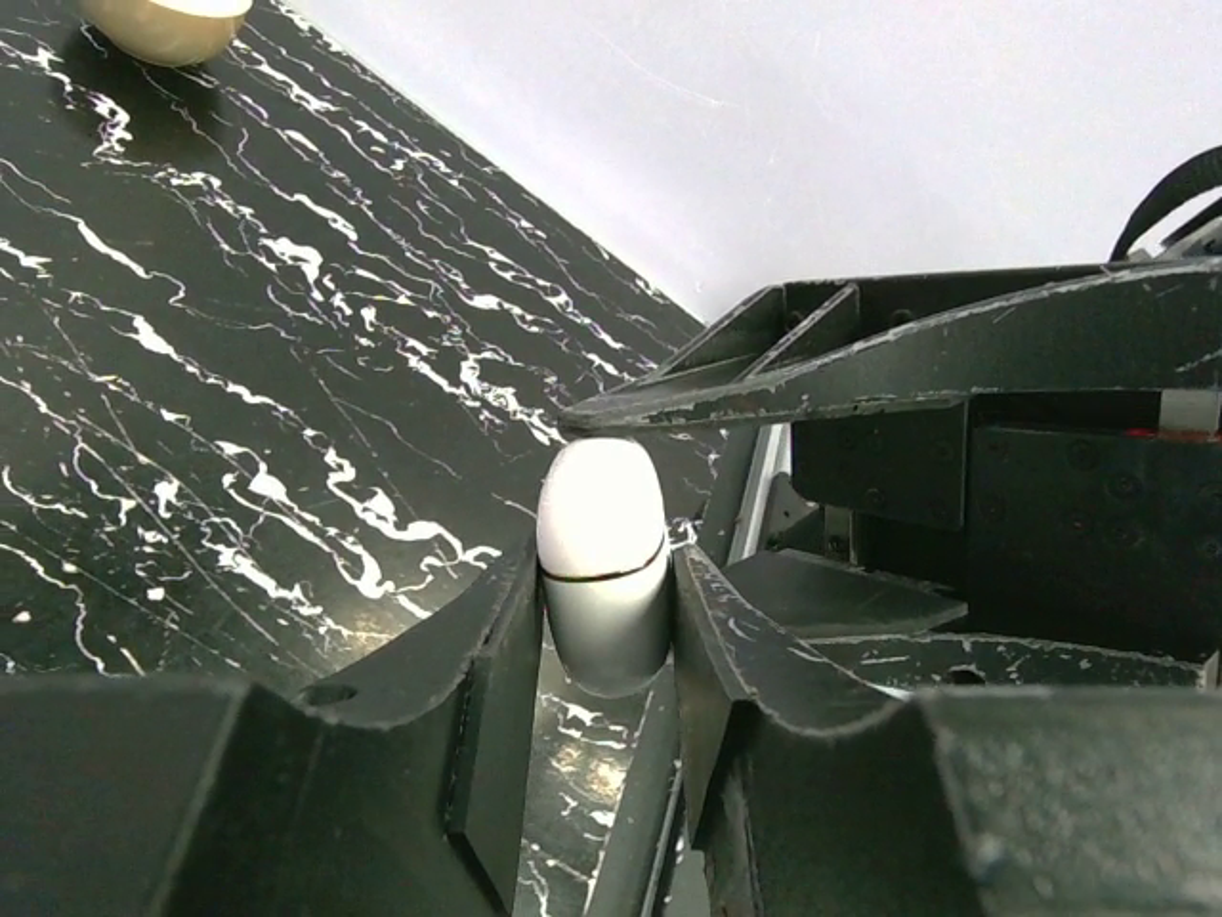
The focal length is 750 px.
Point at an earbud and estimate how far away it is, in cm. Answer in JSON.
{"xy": [604, 553], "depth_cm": 12.3}
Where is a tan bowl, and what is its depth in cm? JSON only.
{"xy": [167, 33], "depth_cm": 49.8}
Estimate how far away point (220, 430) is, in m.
0.404
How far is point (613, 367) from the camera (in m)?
0.629
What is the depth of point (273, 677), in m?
0.350
